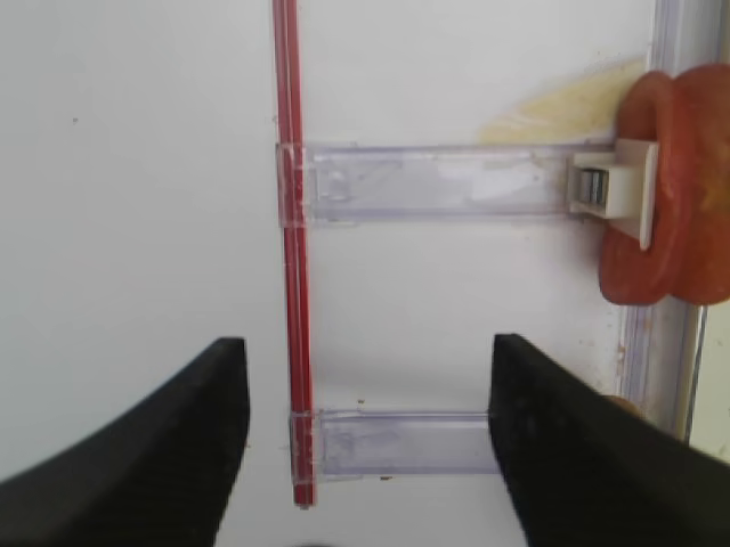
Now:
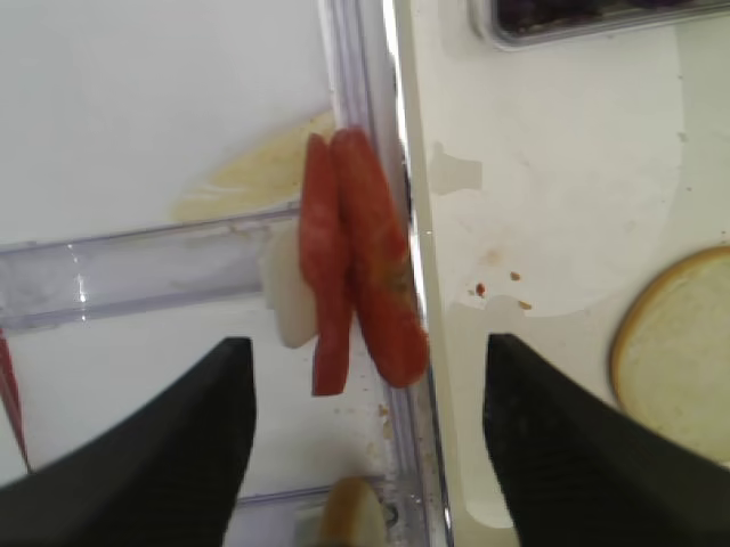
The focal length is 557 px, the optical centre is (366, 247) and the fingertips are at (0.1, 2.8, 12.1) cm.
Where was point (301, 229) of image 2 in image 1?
[661, 150]
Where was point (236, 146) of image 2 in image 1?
[552, 81]
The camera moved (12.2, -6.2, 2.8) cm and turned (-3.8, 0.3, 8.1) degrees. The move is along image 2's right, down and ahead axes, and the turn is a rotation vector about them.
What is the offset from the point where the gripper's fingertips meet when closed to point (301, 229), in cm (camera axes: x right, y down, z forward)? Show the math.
Same point in image 1: (661, 150)
Lens distortion: small
With the camera's turn undone = (661, 150) rotated by (3.8, -0.3, -8.1) degrees = (643, 71)
Shift in x = 643 − 301 = 342 px
Pixels from centre = 643 − 366 = 277 px
Depth = (focal length × move right − pixels from centre × move ahead) ÷ shift = (557 × 12.2 − 277 × 2.8) ÷ 342 = (6795.4 − 775.6) ÷ 342 = 6019.8 ÷ 342 = 17.6 cm
Right of the camera = (x − centre x) × depth ÷ focal length = (301 − 366) × 17.6 ÷ 557 = -2.1 cm
Down from the camera = (y − centre y) × depth ÷ focal length = (229 − 247) × 17.6 ÷ 557 = -0.6 cm
From the fingertips = (right, down, depth) − fingertips = (-2.1, -0.6, 17.6) − (0.1, 2.8, 12.1) = (-2.2, -3.4, 5.5) cm
Would the fingertips close on that exact spot? no
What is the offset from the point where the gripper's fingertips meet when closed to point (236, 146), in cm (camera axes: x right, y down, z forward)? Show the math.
Same point in image 1: (552, 81)
Lens distortion: small
With the camera's turn undone = (552, 81) rotated by (3.8, -0.3, -8.1) degrees = (525, 15)
Shift in x = 525 − 236 = 289 px
Pixels from centre = 525 − 366 = 159 px
Depth = (focal length × move right − pixels from centre × move ahead) ÷ shift = (557 × 12.2 − 159 × 2.8) ÷ 289 = (6795.4 − 445.2) ÷ 289 = 6350.2 ÷ 289 = 22.0 cm
Right of the camera = (x − centre x) × depth ÷ focal length = (236 − 366) × 22.0 ÷ 557 = -5.1 cm
Down from the camera = (y − centre y) × depth ÷ focal length = (146 − 247) × 22.0 ÷ 557 = -4.0 cm
From the fingertips = (right, down, depth) − fingertips = (-5.1, -4.0, 22.0) − (0.1, 2.8, 12.1) = (-5.2, -6.8, 9.9) cm
Would the fingertips close on that exact spot? no
